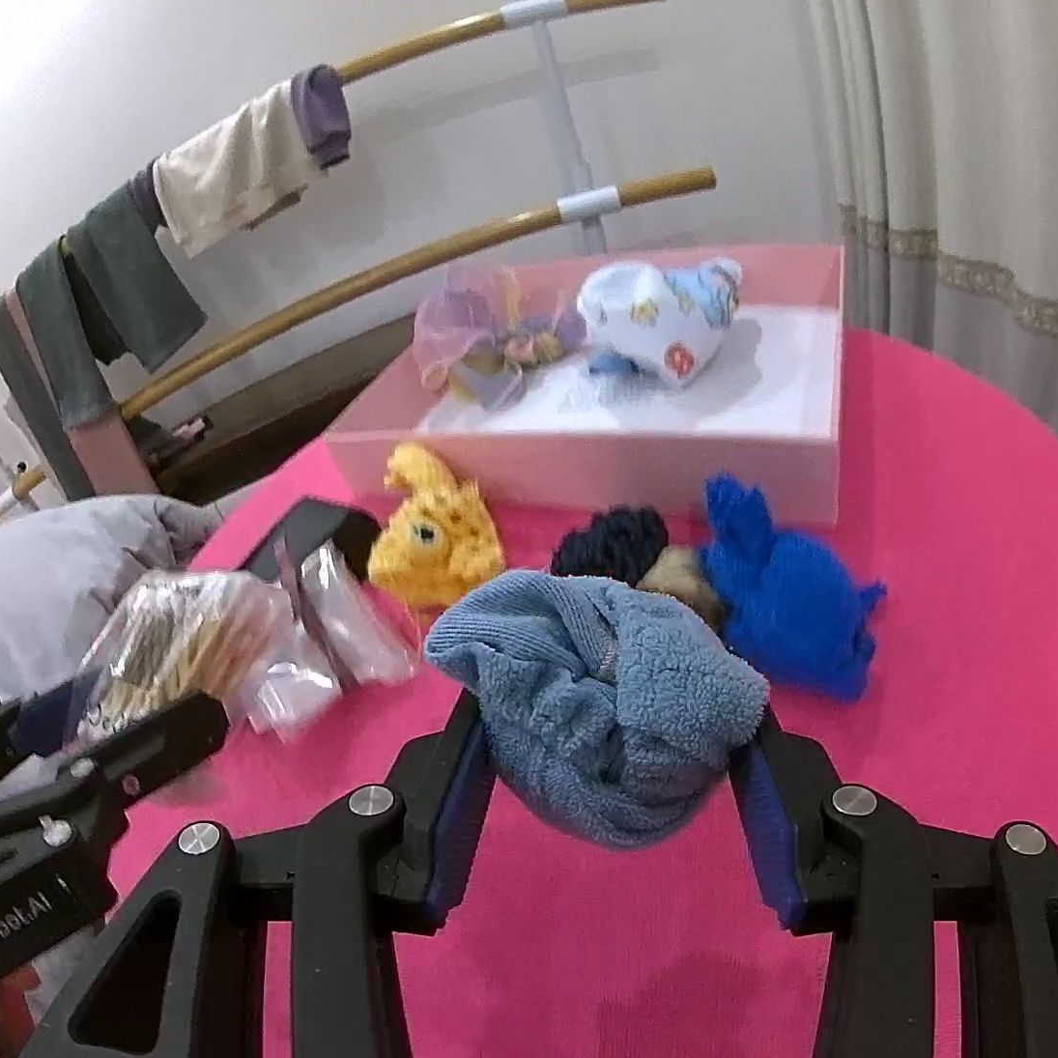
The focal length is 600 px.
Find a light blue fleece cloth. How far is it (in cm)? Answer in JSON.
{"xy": [607, 699], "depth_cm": 9.5}
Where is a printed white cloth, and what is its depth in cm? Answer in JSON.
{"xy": [665, 322], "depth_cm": 30.5}
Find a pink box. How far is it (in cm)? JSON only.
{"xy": [616, 467], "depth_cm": 26.1}
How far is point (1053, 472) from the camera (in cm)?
23.6
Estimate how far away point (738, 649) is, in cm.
19.0
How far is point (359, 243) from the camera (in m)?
1.318
